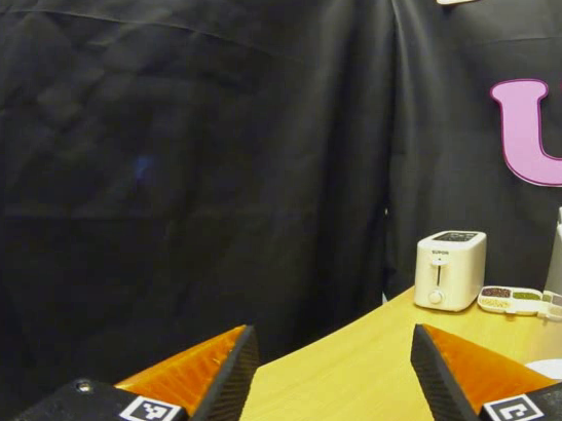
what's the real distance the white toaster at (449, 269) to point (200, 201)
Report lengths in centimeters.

49.6cm

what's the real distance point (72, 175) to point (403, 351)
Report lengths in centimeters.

59.9cm

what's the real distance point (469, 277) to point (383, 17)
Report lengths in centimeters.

91.4cm

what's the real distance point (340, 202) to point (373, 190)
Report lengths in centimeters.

12.5cm

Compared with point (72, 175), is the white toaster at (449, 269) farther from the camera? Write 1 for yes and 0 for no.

1

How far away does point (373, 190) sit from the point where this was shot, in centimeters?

86.0cm

